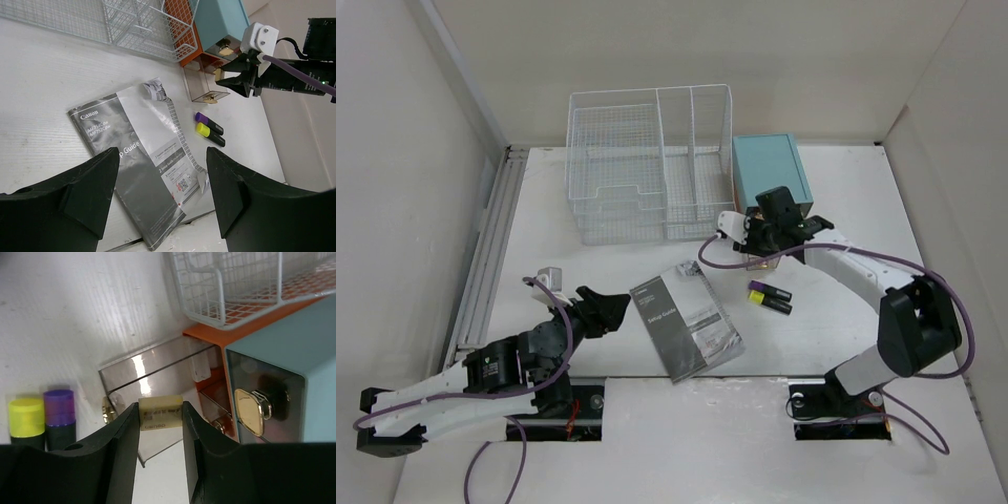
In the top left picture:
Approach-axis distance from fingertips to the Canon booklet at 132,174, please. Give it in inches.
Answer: Still 3.0 in.
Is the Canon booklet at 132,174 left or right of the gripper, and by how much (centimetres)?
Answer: For the Canon booklet at 132,174: 5.6 cm to the left.
